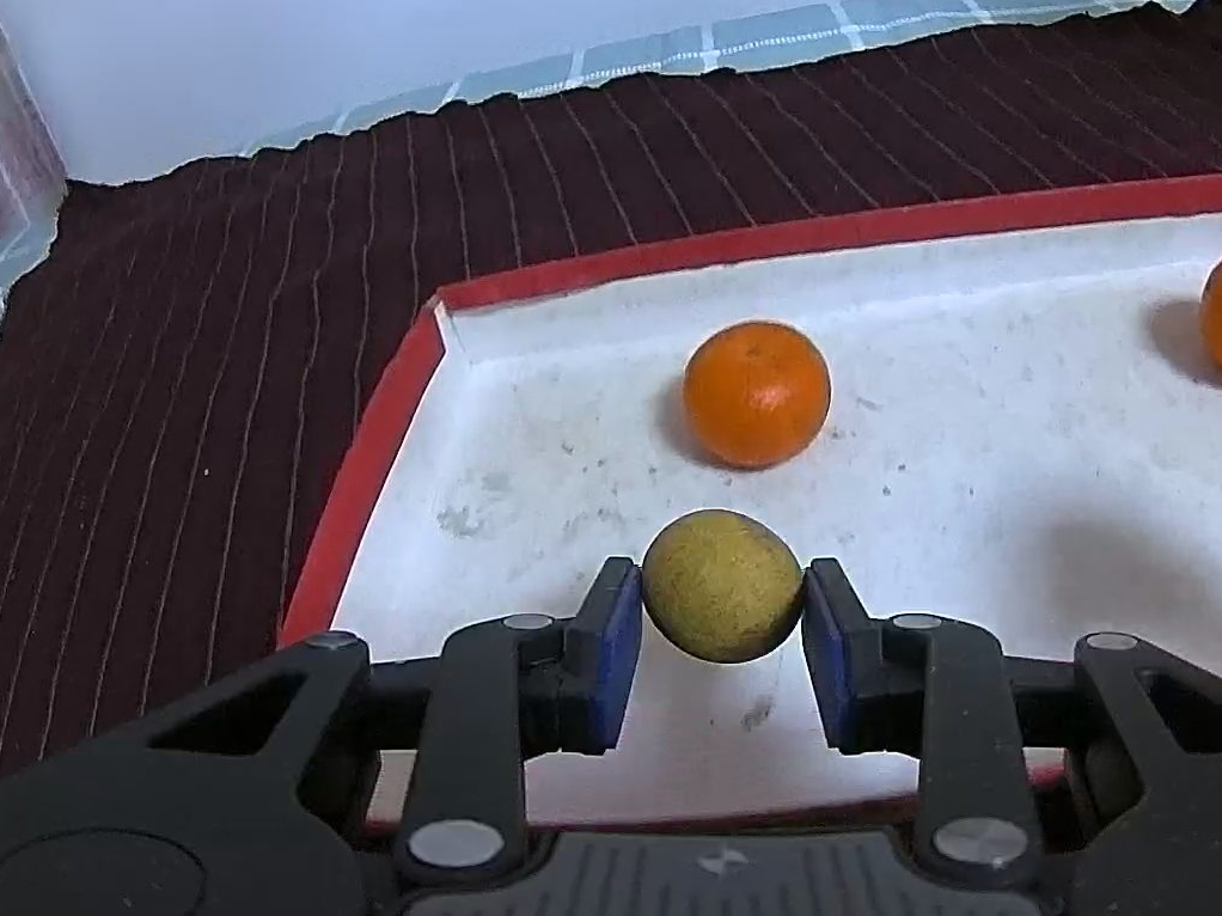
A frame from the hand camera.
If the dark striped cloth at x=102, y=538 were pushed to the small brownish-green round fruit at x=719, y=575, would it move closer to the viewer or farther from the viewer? closer
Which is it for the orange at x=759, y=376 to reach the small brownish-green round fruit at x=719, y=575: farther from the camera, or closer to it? closer
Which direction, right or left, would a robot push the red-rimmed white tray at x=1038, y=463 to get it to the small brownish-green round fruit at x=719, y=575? left
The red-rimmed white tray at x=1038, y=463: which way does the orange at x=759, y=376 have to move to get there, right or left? right
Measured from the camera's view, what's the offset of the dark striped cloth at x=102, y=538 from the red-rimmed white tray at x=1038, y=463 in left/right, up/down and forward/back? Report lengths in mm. 331 left, then 40 down, then 43 forward
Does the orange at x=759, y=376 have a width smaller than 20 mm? No.
